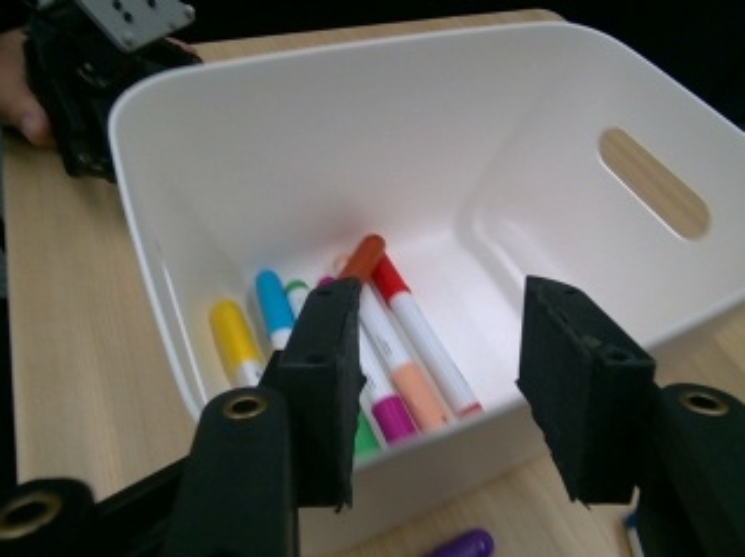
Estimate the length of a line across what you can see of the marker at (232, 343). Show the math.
True span ≈ 2.0 cm
Edges: (217, 349), (253, 337)
Span in the image = √((253 - 217)² + (349 - 337)²) = 38 px
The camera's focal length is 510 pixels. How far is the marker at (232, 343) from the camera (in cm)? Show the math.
Distance from the camera = focal length · true span / span in the image = 510 · 2.0 / 38 = 26.8 cm
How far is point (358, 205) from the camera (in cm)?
31.6
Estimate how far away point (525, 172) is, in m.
0.340
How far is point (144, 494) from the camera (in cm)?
6.4
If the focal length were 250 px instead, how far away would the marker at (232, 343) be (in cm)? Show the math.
Distance from the camera = focal length · true span / span in the image = 250 · 2.0 / 38 = 13.2 cm
